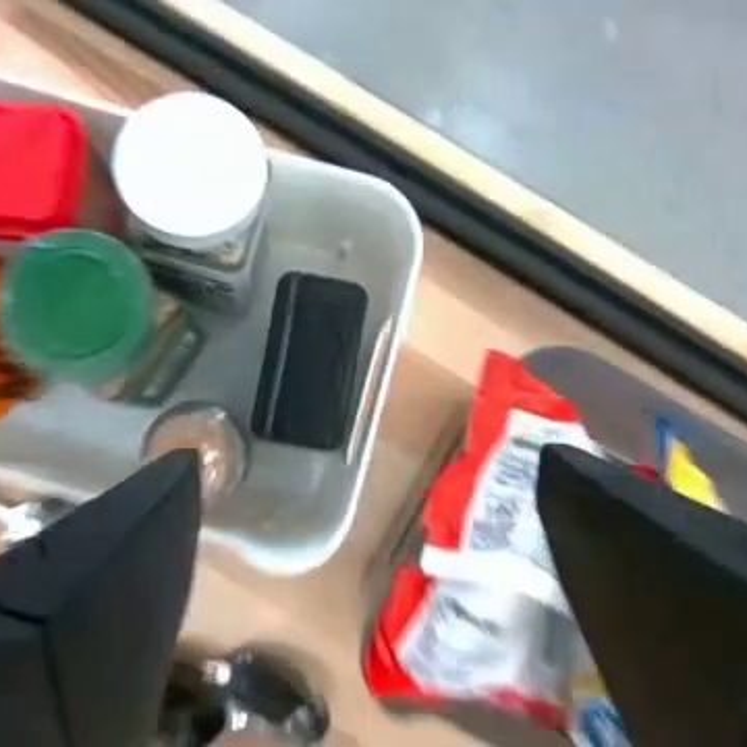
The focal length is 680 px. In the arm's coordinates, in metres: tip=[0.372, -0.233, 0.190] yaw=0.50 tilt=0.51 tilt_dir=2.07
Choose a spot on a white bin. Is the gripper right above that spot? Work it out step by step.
White bin: pixel (59, 449)
Where the gripper would land: (354, 477)
Offset right in the picture ≈ -0.127 m
Offset up in the picture ≈ 0.011 m
Picture right, in the arm's axes = (cos(yaw), sin(yaw)) = (cos(0.50), sin(0.50)) = (0.878, 0.479)
Picture up, in the arm's axes = (-sin(yaw), cos(yaw)) = (-0.479, 0.878)
Move = offset right * picture right + offset up * picture up = -0.127 * (0.878, 0.479) + 0.011 * (-0.479, 0.878) = (-0.117, -0.051) m
Goal = tip + move = (0.372, -0.233) + (-0.117, -0.051) = (0.255, -0.284) m
Length of the move = sqrt((-0.117)^2 + (-0.051)^2) = 0.128 m
Lined up (within 0.02 m)? 0.128 >= 0.02, so no
